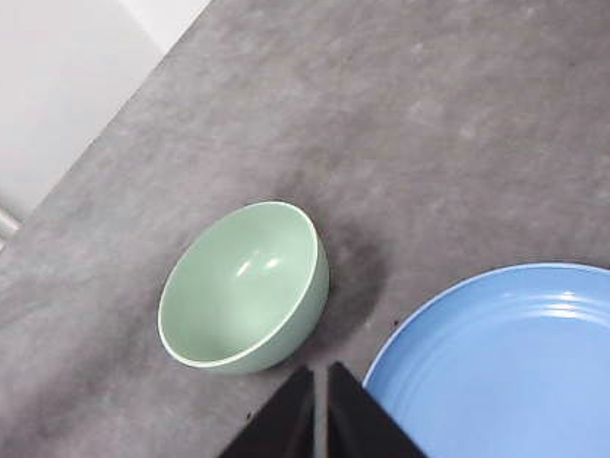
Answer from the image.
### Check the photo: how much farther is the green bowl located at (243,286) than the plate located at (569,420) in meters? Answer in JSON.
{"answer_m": 0.197}

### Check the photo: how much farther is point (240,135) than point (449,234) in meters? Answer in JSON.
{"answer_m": 0.221}

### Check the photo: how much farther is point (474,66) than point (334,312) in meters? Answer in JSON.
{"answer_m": 0.076}

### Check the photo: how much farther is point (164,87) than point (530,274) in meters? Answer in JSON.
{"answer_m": 0.458}

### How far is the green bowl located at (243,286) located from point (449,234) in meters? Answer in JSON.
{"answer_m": 0.177}

